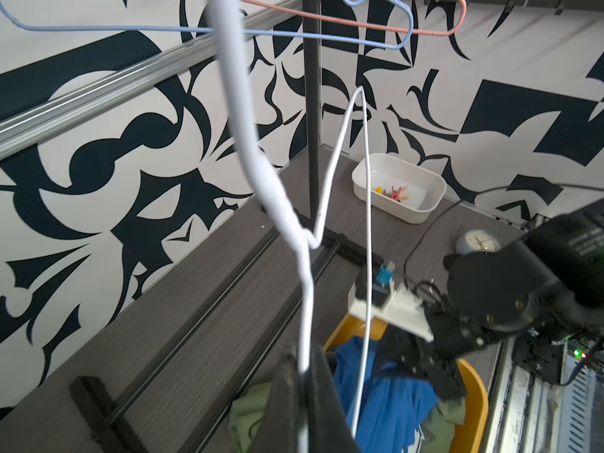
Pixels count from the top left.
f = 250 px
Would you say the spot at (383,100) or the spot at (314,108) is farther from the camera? the spot at (383,100)
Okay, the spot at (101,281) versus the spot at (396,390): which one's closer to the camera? the spot at (396,390)
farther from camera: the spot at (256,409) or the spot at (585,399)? the spot at (585,399)
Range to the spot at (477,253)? 8 inches
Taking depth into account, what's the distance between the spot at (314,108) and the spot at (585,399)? 26 inches
